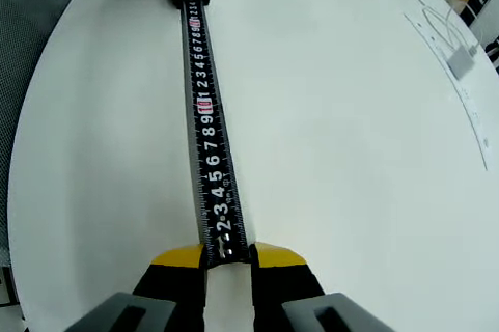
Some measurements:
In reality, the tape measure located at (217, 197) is 1.0 in wide.
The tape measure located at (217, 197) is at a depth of 4.9 in.
